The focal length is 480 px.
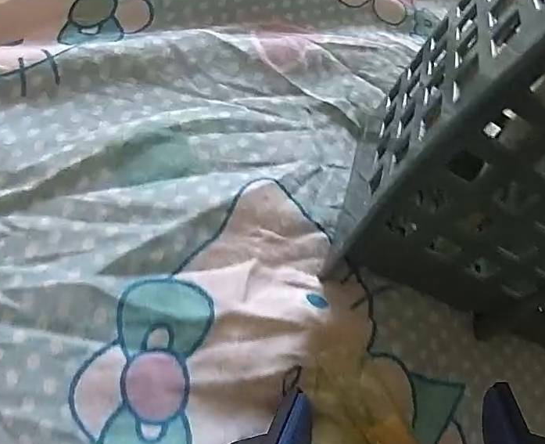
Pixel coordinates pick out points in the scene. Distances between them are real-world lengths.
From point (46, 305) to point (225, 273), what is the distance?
1.84 inches

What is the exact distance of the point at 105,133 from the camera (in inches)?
5.21

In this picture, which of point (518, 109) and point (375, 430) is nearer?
point (518, 109)

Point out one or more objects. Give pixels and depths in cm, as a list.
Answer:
- cartoon-print cloth [38, 182]: 11.9 cm

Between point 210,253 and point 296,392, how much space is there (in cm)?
4.2

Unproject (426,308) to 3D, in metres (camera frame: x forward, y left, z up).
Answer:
(0.141, -0.047, -0.026)

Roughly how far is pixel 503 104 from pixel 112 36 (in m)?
0.13

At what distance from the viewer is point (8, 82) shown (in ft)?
0.42

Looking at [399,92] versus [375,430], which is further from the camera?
[399,92]

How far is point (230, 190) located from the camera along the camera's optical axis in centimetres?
13.7

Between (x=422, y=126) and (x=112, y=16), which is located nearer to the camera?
(x=422, y=126)

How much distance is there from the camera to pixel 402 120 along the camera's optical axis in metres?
0.13

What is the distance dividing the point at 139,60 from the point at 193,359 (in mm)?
96

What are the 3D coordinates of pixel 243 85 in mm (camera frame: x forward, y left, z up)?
(159, 11, 46)

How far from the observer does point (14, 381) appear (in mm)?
93

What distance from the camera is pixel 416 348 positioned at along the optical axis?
0.13 m

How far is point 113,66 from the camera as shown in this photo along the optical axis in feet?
0.47

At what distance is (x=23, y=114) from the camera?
126 mm
